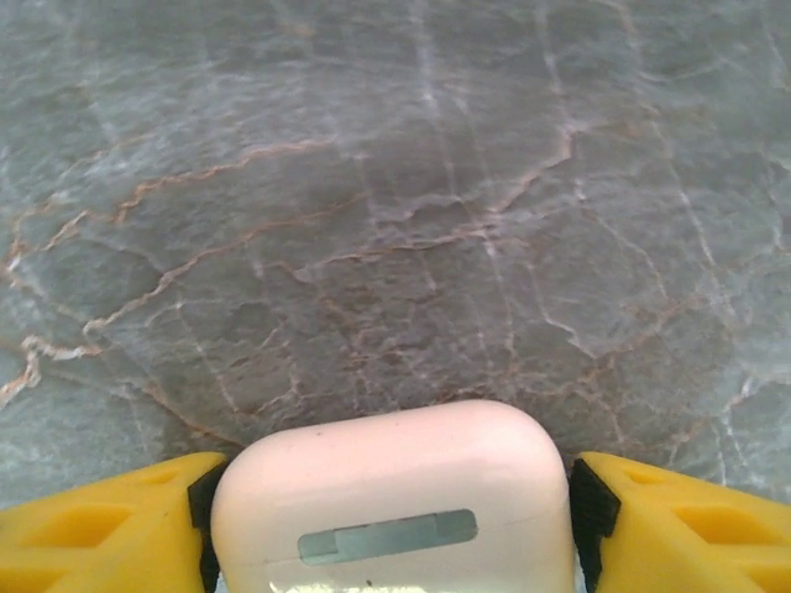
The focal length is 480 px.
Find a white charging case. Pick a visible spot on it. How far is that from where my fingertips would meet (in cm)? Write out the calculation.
Where the fingertips would meet: pixel (402, 474), depth: about 9.3 cm
White charging case: pixel (440, 499), depth: about 7.4 cm
Forward = object depth - fingertip depth = 7.4 - 9.3 = -1.9 cm
Right of the fingertips: about 0.6 cm
Down from the fingertips: about -0.3 cm
Straight-line distance = sqrt(forward^2 + right^2 + down^2) = sqrt((-1.9)^2 + 0.6^2 + (-0.3)^2) = 2.0 cm
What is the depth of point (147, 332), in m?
0.090
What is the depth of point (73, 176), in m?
0.086
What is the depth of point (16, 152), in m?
0.085
